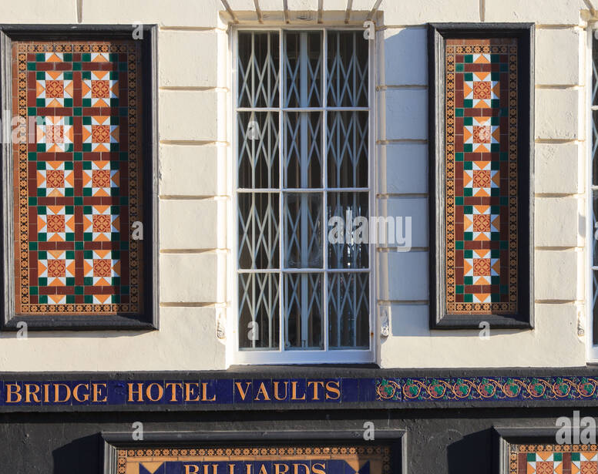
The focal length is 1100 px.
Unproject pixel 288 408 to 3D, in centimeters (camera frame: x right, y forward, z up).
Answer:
(-8, 850, -133)

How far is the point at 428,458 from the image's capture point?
8.46 m

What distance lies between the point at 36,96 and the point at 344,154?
242 cm

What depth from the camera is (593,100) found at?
8.70 m

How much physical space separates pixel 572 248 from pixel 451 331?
3.74 ft

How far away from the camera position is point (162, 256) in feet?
28.1

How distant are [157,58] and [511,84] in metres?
2.73

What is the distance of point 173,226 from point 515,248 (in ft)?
8.67

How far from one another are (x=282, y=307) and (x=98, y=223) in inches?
62.0

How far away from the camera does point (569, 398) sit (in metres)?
8.38

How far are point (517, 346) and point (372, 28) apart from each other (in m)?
2.72

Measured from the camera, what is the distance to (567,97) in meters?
8.44

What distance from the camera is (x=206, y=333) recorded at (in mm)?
8554

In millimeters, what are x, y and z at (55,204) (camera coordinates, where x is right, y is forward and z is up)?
(-1864, 8601, 247)

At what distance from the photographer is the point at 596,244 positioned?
340 inches

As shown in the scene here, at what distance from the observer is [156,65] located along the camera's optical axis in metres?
8.54

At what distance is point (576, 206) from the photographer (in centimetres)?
844

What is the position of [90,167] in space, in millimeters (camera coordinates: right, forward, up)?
(-1601, 8608, 532)
